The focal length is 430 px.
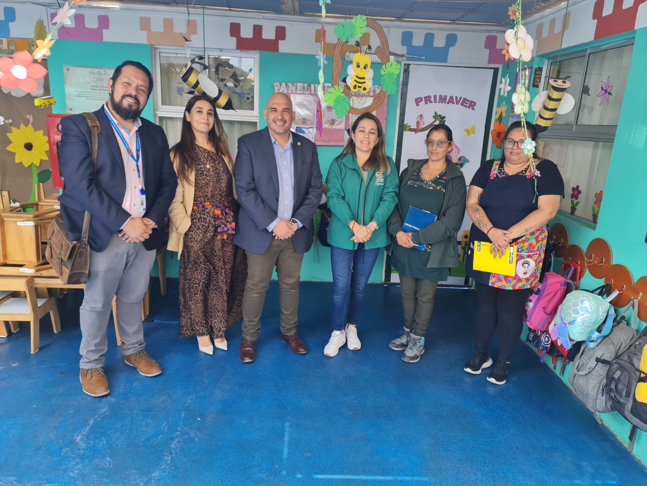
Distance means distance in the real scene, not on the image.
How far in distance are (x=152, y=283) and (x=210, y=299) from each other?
143 cm

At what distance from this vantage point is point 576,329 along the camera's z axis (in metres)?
2.25

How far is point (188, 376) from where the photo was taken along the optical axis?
8.54ft

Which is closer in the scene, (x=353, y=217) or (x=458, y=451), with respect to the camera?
(x=458, y=451)

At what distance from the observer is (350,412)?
7.73 feet

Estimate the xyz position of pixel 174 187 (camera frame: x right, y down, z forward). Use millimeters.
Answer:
(-860, -320, 2486)

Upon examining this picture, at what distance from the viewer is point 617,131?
245cm

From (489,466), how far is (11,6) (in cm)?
475

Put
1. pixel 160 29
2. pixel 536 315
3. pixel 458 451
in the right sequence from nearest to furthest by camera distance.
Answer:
1. pixel 458 451
2. pixel 536 315
3. pixel 160 29

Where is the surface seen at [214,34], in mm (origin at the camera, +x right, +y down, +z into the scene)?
(-933, -1787, 3689)

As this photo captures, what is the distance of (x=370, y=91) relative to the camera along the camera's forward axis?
3.89 metres

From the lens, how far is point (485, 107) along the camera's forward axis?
401cm

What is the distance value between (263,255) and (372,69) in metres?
2.17

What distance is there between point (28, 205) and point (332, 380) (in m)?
2.64

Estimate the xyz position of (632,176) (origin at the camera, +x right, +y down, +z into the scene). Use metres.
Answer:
(1.66, -0.36, 2.31)

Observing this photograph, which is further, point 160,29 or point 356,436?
point 160,29

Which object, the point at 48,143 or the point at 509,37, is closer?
the point at 509,37

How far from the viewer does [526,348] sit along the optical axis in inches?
128

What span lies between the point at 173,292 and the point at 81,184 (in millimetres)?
1976

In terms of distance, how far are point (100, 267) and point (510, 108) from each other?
342cm

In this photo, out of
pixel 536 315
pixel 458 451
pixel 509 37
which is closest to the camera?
pixel 509 37

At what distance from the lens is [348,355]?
2.95 m

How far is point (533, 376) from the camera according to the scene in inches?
112
